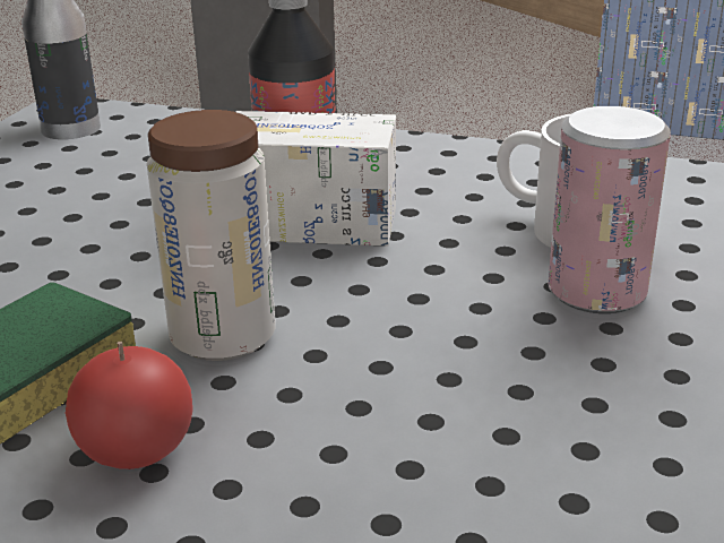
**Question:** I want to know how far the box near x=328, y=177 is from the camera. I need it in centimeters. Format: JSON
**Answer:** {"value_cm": 72.1}

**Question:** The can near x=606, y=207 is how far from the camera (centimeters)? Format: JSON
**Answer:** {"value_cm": 61.5}

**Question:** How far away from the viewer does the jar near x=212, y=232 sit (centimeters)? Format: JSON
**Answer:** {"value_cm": 56.5}

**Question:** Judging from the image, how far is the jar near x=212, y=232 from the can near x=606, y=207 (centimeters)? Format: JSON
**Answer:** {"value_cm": 24.1}

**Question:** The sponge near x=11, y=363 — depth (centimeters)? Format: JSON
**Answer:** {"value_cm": 55.9}

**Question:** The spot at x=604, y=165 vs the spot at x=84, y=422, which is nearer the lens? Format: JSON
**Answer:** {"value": "spot at x=84, y=422"}

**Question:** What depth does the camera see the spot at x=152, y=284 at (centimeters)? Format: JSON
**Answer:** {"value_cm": 69.9}

